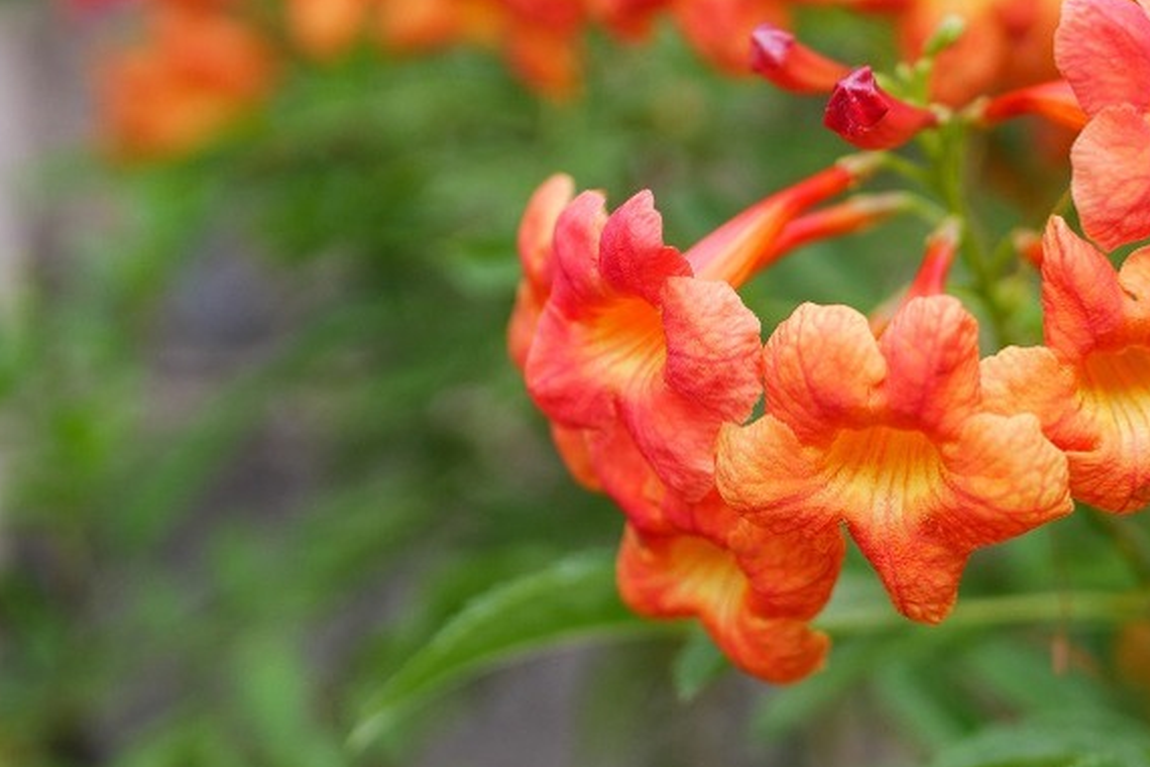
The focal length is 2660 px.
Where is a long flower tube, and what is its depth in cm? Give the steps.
Location: (658, 325)
Edges: (590, 430), (848, 160)
Apparent size = √((848 − 590)² + (430 − 160)²) = 373 px
Actual size ≈ 4.7 cm
Distance from the camera = focal length × actual size / apparent size = 2660 × 4.7 / 373 = 33.5 cm
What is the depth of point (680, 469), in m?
0.326
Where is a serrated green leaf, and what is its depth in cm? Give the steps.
Location: (503, 634)
Edges: (350, 735), (612, 578)
Apparent size = √((612 − 350)² + (735 − 578)²) = 305 px
Actual size ≈ 4.4 cm
Distance from the camera = focal length × actual size / apparent size = 2660 × 4.4 / 305 = 38.4 cm
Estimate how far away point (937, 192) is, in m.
0.364
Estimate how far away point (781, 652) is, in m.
0.347
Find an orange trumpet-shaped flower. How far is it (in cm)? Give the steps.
Location: (890, 449)
Edges: (765, 384), (1044, 521)
Apparent size = √((1044 − 765)² + (521 − 384)²) = 311 px
Actual size ≈ 3.7 cm
Distance from the camera = focal length × actual size / apparent size = 2660 × 3.7 / 311 = 31.6 cm
